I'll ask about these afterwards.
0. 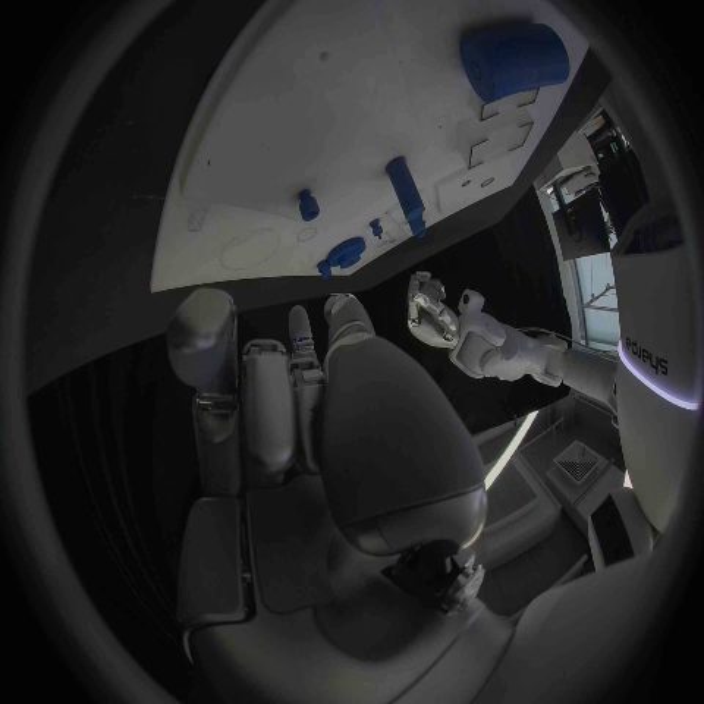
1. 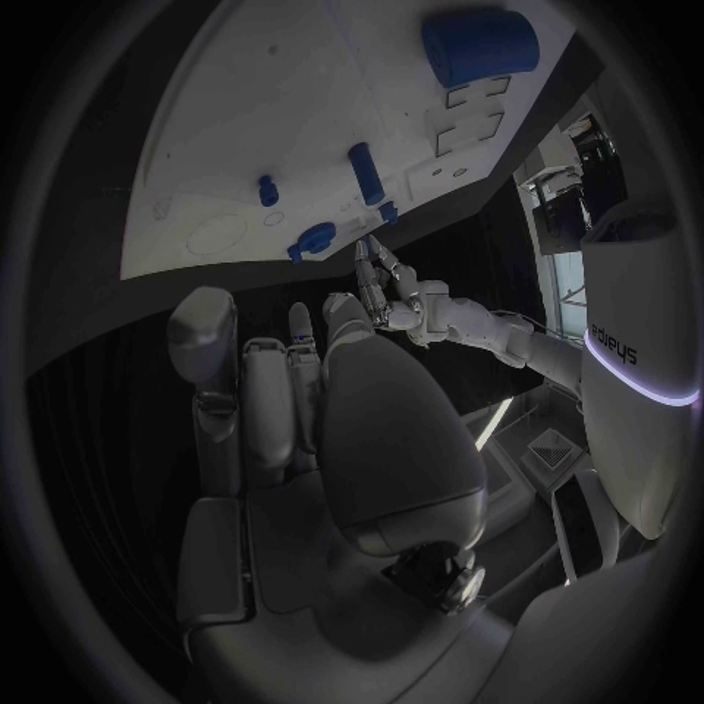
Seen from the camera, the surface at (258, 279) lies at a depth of 34.5 cm.
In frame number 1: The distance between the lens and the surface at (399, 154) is 15.8 cm.
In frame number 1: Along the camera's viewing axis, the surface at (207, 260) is 18.1 cm out.
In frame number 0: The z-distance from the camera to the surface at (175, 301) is 15.7 cm.
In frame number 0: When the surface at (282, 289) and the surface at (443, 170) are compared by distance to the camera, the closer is the surface at (443, 170).
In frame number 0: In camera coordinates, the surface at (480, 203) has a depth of 29.3 cm.
